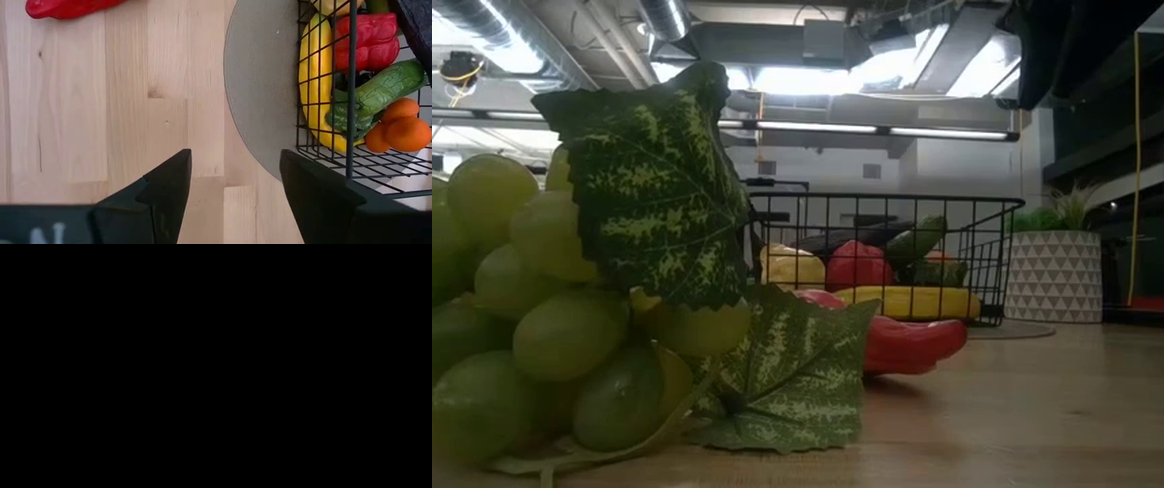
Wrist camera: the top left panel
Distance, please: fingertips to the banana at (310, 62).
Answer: The gap is 21.9 cm.
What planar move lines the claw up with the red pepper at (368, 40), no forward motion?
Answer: Translate 15.3 cm to the right and 5.5 cm up.
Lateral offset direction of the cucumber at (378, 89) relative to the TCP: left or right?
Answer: Right for the cucumber at (378, 89).
